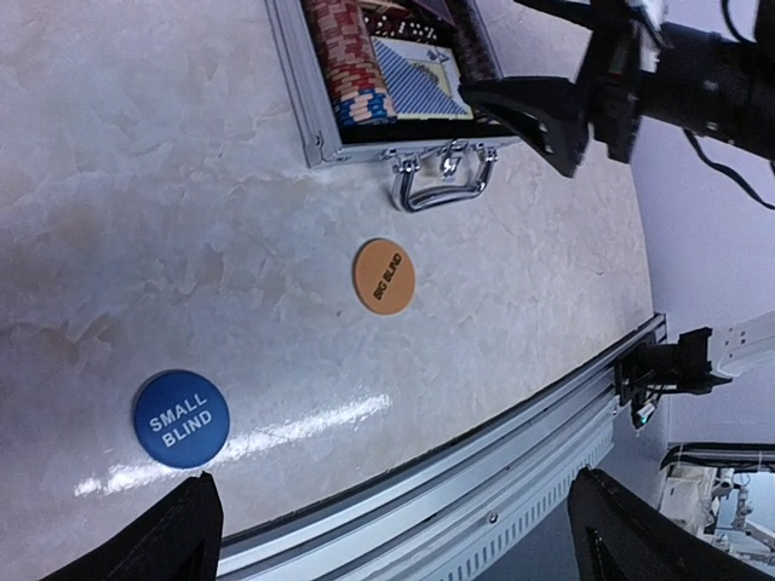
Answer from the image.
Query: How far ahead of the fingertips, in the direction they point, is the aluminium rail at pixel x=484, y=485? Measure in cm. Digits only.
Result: 15.7
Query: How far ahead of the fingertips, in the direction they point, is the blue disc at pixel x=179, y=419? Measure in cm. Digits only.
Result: 7.8
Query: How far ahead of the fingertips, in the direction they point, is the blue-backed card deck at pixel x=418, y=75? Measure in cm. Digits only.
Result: 25.6
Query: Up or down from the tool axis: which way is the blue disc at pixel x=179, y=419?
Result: down
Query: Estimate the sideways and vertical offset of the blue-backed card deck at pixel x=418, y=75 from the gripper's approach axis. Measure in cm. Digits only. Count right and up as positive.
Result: +2.1, +10.3
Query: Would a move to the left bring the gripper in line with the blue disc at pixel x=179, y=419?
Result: yes
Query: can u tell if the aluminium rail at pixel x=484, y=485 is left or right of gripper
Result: right
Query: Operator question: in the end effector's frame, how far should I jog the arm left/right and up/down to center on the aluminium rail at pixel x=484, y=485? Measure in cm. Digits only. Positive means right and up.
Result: +7.9, -19.9
